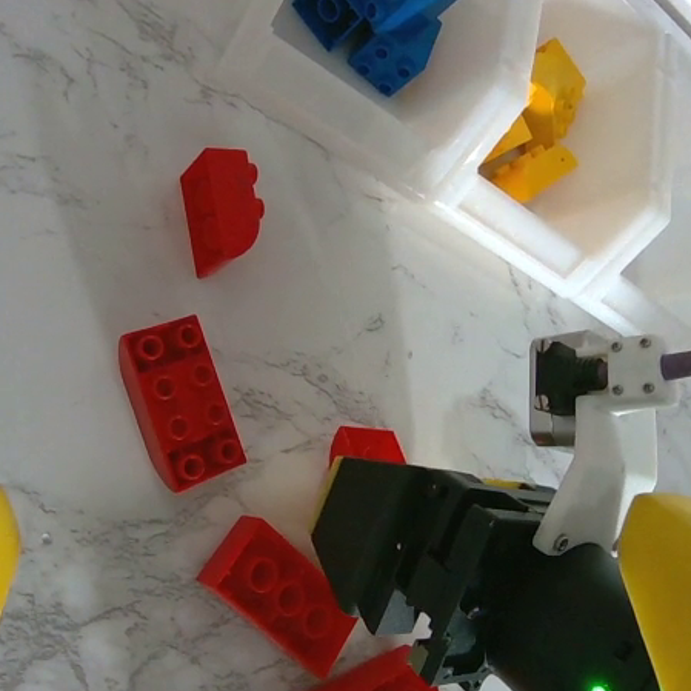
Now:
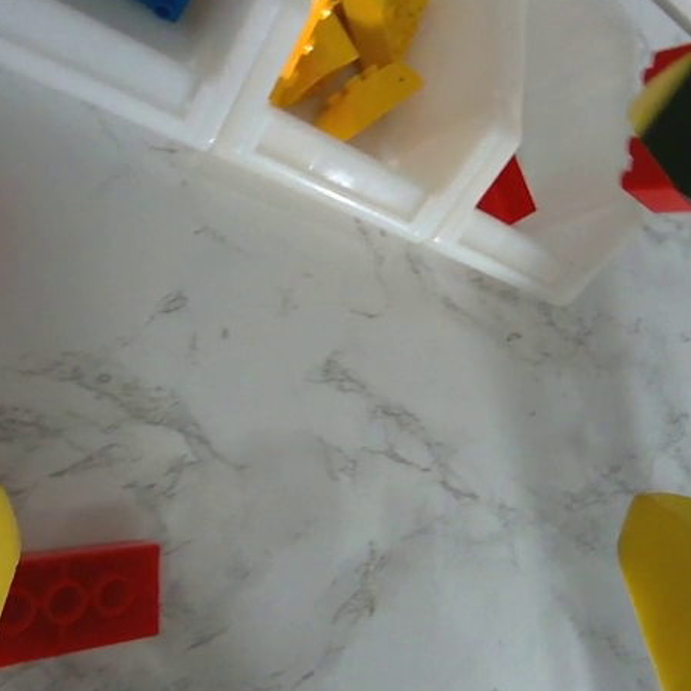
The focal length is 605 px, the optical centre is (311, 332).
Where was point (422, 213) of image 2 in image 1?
[575, 272]
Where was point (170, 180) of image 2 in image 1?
[377, 224]
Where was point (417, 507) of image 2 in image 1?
hidden
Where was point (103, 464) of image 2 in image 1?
[318, 448]
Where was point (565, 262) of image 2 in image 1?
[686, 328]
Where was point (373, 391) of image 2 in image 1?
[516, 421]
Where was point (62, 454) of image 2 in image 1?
[291, 435]
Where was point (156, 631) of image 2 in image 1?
hidden
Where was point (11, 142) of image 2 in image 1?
[272, 181]
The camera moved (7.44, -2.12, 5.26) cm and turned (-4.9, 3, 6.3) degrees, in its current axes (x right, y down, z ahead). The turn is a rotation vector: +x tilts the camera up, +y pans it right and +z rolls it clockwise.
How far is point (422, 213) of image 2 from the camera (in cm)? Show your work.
In image 1: (575, 272)
Lens distortion: small
Without the rotation = (575, 272) rotated by (4.9, -3, -6.3) degrees = (531, 194)
Parallax in x = 531 − 422 = 109 px
Pixels from centre = 531 − 311 = 220 px
Depth = (focal length × move right − pixels from centre × move ahead) ÷ parallax = (605 × 7.44 − 220 × 5.26) ÷ 109 = (4501.2 − 1157.2) ÷ 109 = 3344 ÷ 109 = 30.7 cm
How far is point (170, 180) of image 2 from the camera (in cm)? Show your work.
In image 1: (377, 224)
Lens distortion: small
Without the rotation = (377, 224) rotated by (4.9, -3, -6.3) degrees = (331, 165)
Parallax in x = 331 − 170 = 161 px
Pixels from centre = 331 − 311 = 20 px
Depth = (focal length × move right − pixels from centre × move ahead) ÷ parallax = (605 × 7.44 − 20 × 5.26) ÷ 161 = (4501.2 − 105.2) ÷ 161 = 4396 ÷ 161 = 27.3 cm
